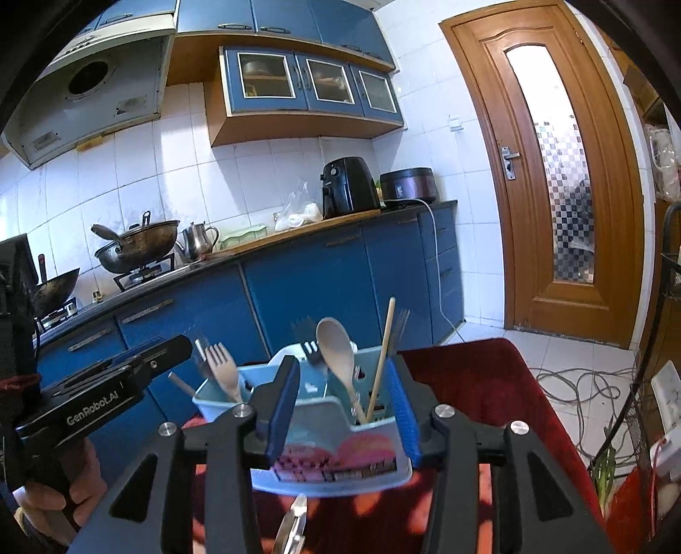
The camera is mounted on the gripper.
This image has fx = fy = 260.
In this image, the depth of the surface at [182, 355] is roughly 15.4 centimetres.
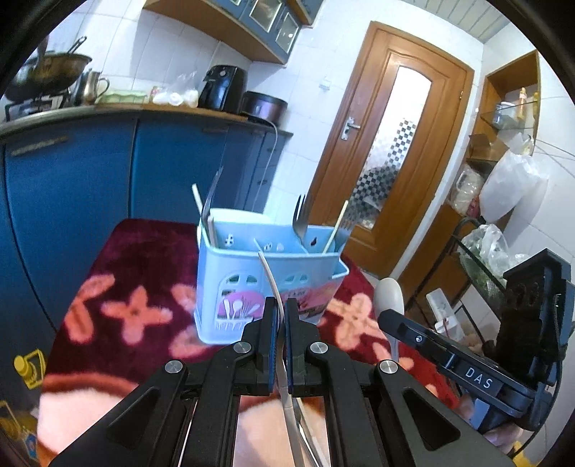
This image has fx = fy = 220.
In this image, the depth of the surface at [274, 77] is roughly 132.3 centimetres.
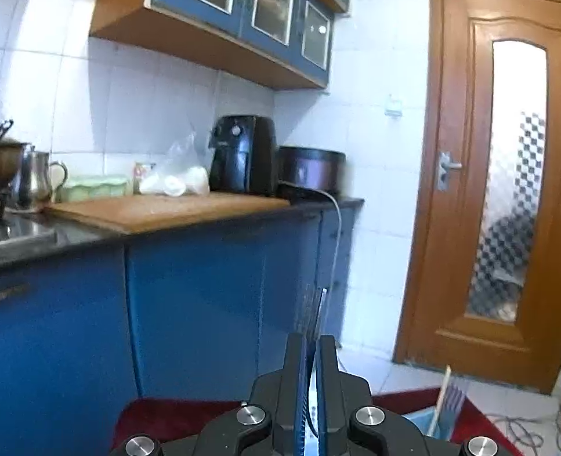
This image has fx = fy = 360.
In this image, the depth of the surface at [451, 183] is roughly 143.1 centimetres.
